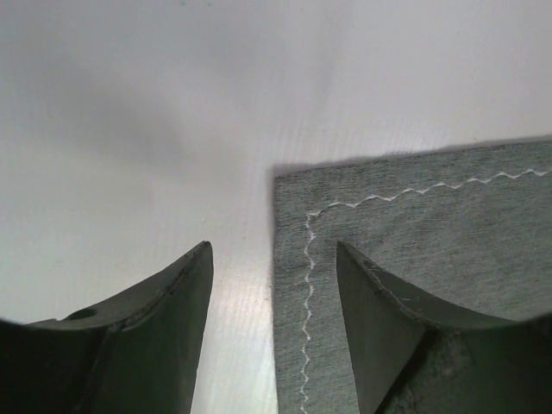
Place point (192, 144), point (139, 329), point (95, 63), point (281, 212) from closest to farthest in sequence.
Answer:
point (139, 329), point (95, 63), point (192, 144), point (281, 212)

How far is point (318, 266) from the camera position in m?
0.208

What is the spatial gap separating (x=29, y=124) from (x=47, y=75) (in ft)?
0.072

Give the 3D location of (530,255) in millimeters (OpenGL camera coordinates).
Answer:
(199, -38, -262)

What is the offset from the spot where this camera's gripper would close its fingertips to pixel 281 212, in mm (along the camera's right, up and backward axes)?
(4, 16, -36)

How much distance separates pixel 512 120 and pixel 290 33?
0.150 m

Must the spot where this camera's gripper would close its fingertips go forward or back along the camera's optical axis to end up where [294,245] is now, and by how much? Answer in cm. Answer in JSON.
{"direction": "forward", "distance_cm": 4.8}

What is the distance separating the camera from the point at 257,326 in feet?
0.712

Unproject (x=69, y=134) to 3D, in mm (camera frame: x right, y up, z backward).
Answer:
(-90, 31, -143)

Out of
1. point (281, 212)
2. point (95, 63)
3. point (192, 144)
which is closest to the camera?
point (95, 63)

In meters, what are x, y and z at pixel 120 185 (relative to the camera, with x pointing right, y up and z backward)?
(-0.075, 0.011, -0.157)

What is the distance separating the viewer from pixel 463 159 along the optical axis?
0.202 metres

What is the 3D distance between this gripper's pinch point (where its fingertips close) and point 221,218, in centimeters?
4.2

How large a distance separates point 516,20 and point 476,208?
0.364 ft

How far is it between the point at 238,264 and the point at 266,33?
120 mm

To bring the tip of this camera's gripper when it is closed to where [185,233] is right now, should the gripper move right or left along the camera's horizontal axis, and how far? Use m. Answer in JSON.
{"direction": "left", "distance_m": 0.047}

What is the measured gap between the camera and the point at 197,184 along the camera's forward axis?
16.7 centimetres

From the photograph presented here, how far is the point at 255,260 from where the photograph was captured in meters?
0.195

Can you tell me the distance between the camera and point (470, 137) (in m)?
0.200

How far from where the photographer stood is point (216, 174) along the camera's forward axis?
167 mm

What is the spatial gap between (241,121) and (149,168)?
1.91 inches

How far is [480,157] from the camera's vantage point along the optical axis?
20.5 cm

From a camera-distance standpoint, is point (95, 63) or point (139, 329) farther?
point (95, 63)

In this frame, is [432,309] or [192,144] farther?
[192,144]

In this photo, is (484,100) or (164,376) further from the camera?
(484,100)

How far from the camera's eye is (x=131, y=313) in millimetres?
73

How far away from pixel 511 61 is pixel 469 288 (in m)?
0.163
